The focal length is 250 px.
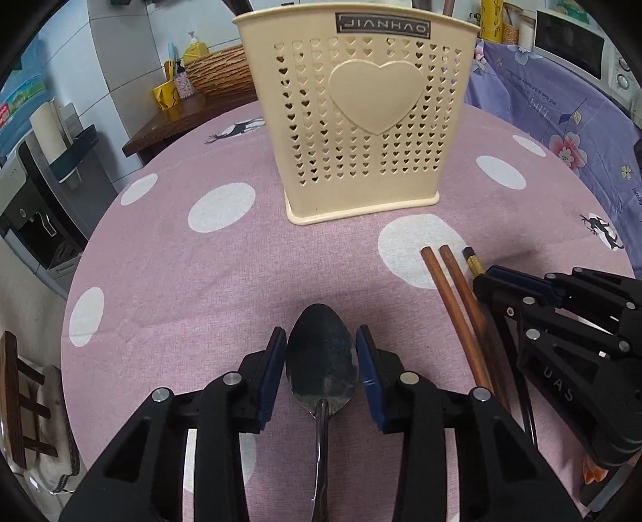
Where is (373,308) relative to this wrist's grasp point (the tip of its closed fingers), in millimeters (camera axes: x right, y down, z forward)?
(31, -11, 13)

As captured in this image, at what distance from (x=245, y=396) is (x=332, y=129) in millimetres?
140

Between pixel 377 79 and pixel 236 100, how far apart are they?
52.4cm

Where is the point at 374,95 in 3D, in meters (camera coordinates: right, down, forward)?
(0.029, -0.096, 0.109)

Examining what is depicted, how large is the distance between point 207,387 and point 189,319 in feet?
0.317

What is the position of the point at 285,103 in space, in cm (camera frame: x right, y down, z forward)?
(-1.9, -8.9, 10.9)

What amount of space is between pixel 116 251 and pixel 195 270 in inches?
5.24

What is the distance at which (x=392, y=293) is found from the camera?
0.148 m

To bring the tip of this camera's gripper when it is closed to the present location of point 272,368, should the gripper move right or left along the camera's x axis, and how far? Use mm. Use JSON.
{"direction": "left", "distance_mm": 19}

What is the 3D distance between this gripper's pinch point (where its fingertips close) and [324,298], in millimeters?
27

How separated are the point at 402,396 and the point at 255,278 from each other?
12.3 centimetres

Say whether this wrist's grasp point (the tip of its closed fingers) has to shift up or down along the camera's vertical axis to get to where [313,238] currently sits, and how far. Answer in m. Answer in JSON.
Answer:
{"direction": "up", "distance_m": 0.058}

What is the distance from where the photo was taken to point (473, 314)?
130 mm

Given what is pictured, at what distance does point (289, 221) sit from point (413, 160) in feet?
0.350

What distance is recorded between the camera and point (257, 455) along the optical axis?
0.100 metres

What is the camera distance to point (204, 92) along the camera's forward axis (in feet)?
1.620

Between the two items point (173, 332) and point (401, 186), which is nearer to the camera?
point (173, 332)

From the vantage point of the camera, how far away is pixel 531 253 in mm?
153

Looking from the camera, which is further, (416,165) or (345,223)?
(345,223)

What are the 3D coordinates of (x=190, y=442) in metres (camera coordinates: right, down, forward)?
(-0.077, 0.101, 0.102)

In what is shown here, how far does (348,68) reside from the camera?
0.310 feet

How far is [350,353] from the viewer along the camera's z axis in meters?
0.111

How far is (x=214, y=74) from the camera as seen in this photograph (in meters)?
0.422

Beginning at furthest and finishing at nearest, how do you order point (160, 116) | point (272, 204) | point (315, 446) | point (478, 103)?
point (160, 116) > point (478, 103) > point (272, 204) > point (315, 446)

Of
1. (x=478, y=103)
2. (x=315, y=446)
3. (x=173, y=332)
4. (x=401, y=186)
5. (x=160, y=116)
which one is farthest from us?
(x=160, y=116)

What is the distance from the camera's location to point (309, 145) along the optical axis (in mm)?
136

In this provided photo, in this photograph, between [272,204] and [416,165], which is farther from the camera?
[272,204]
